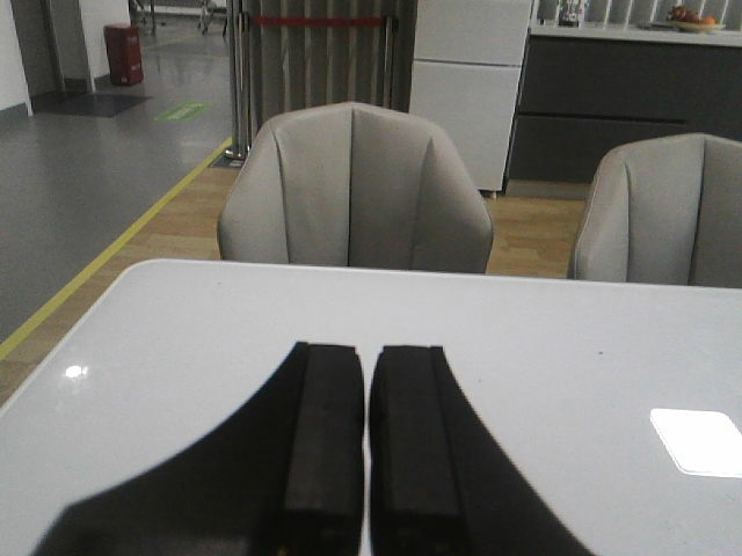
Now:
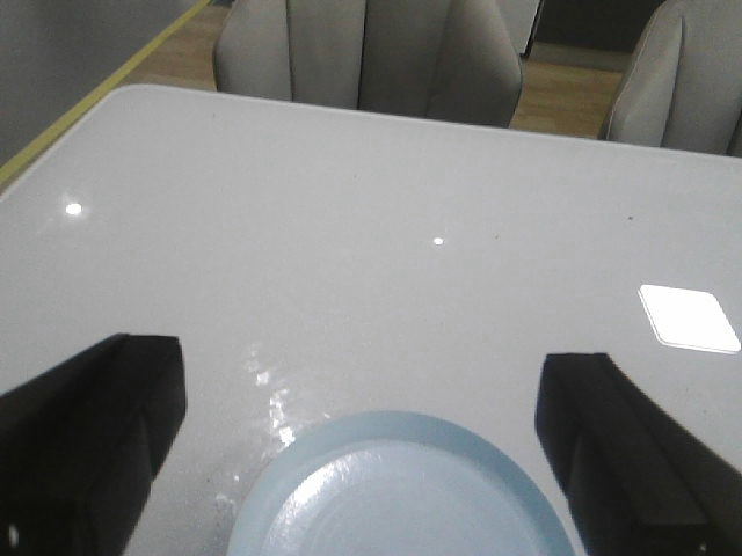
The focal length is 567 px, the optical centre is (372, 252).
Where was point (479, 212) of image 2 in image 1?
[462, 356]
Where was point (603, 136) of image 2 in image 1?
[571, 273]
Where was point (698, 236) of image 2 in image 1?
[665, 365]
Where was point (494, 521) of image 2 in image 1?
out of view
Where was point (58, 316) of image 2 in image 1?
[80, 489]
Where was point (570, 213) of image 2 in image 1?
[546, 351]
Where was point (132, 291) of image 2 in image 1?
[147, 459]
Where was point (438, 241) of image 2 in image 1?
hidden
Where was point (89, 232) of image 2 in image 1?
[107, 404]
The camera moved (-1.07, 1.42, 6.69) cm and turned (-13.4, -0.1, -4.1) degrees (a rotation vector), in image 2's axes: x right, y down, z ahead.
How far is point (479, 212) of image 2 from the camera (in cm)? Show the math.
In image 1: (462, 356)
Lens distortion: small
Corrected for the turn = (462, 356) rotated by (13.4, 0.1, 4.1) degrees = (459, 228)
Disparity in x = 459 − 479 = -20 px
Pixels from centre = 459 − 372 = 87 px
Depth = (focal length × move right − pixels from centre × move ahead) ÷ disparity = (567 × (-1.07) − 87 × 6.69) ÷ (-20) = (-606.69 − 582.03) ÷ (-20) = -1188.72 ÷ (-20) = 59.4 cm
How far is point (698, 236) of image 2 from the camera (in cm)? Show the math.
In image 1: (665, 365)
Lens distortion: small
Corrected for the turn = (665, 365) rotated by (13.4, 0.1, 4.1) degrees = (656, 251)
Disparity in x = 656 − 698 = -42 px
Pixels from centre = 656 − 372 = 284 px
Depth = (focal length × move right − pixels from centre × move ahead) ÷ disparity = (567 × (-1.07) − 284 × 6.69) ÷ (-42) = (-606.69 − 1899.96) ÷ (-42) = -2506.65 ÷ (-42) = 59.7 cm
